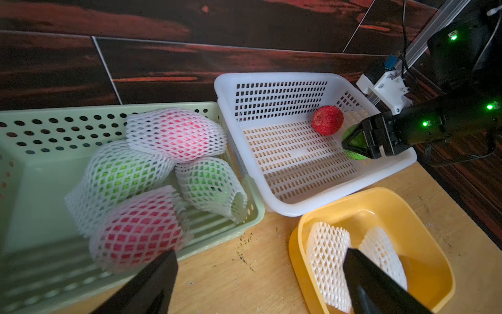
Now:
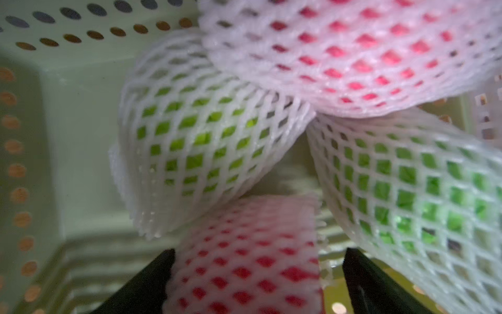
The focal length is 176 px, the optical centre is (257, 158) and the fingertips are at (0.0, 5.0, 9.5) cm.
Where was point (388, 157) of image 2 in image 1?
[197, 170]
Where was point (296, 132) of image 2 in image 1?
[168, 169]
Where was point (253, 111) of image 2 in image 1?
[147, 162]
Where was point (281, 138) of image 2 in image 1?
[159, 170]
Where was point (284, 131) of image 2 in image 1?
[160, 168]
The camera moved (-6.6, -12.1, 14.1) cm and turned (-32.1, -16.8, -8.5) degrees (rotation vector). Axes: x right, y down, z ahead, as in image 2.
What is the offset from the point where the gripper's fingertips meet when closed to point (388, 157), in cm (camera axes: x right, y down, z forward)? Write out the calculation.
Same point in image 1: (197, 170)
Lens distortion: small
Corrected for the turn = (197, 170) rotated by (32.1, 16.8, 8.5) degrees = (254, 59)
Disparity in x = 254 - 388 = -134 px
Pixels from centre = 254 - 257 = -3 px
Depth = (focal length * move right - pixels from centre * move ahead) / disparity = (176 * (-6.6) - (-3) * 14.1) / (-134) = (-1161.6 - (-42.3)) / (-134) = -1119.3 / (-134) = 8.4 cm
Right of the camera = (x - centre x) * depth / focal length = (388 - 257) * 8.4 / 176 = 6.3 cm
Down from the camera = (y - centre y) * depth / focal length = (157 - 158) * 8.4 / 176 = 0.0 cm
From the fingertips = (right, down, depth) - fingertips = (6.3, 0.0, 8.4) - (0.0, 5.0, 9.5) = (6.3, -5.0, -1.1) cm
If I closed now, would that point be between the fingertips? no
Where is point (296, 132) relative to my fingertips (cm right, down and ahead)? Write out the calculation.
Same point in image 1: (168, 169)
Lens distortion: small
Corrected for the turn = (168, 169) rotated by (32.1, 16.8, 8.5) degrees = (226, 56)
Disparity in y = 56 - 132 = -76 px
Pixels from centre = 56 - 158 = -102 px
Depth = (focal length * move down - pixels from centre * move ahead) / disparity = (176 * (-12.1) - (-102) * 14.1) / (-76) = (-2129.6 - (-1438.2)) / (-76) = -691.4 / (-76) = 9.1 cm
Right of the camera = (x - centre x) * depth / focal length = (296 - 257) * 9.1 / 176 = 2.0 cm
Down from the camera = (y - centre y) * depth / focal length = (132 - 158) * 9.1 / 176 = -1.3 cm
From the fingertips = (right, down, depth) - fingertips = (2.0, -1.3, 9.1) - (0.0, 5.0, 9.5) = (2.0, -6.3, -0.4) cm
If I closed now, would that point be between the fingertips? no
